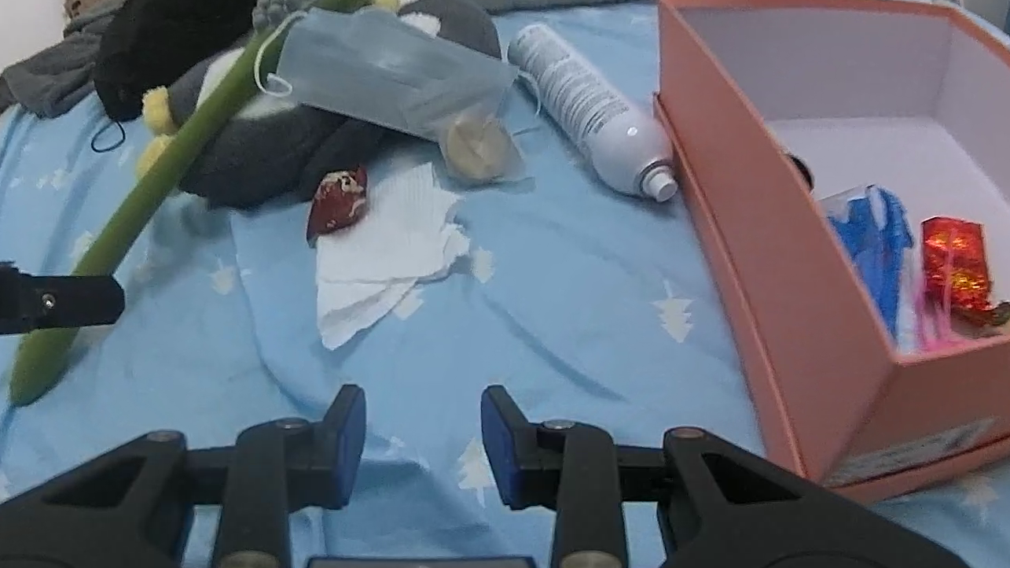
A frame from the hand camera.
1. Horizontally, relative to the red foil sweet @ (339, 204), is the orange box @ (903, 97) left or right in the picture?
right
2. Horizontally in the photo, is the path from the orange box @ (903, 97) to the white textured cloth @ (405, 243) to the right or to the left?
left
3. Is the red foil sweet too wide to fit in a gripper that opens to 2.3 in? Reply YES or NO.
NO
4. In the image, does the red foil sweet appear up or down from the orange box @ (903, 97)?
down
